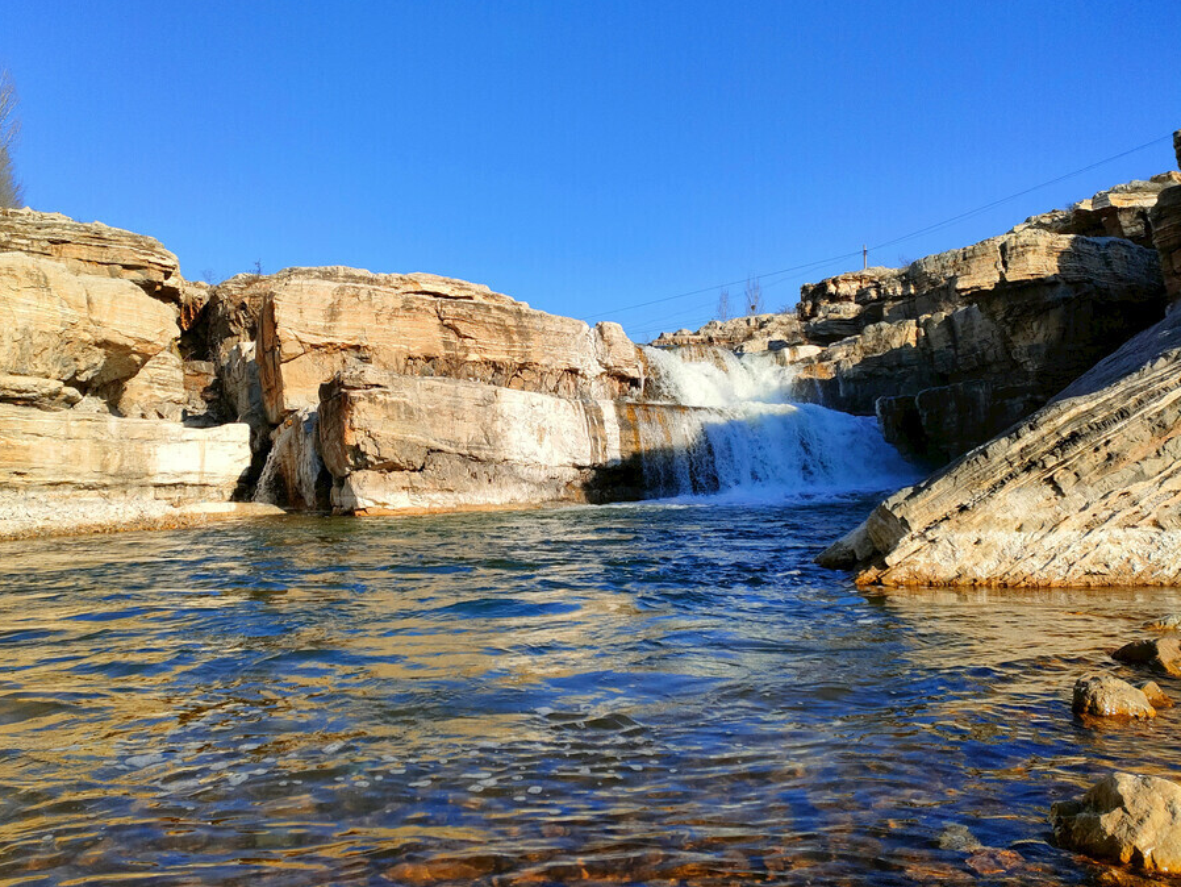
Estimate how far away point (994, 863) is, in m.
1.869
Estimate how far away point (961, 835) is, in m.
1.977
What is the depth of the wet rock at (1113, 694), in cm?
279.5
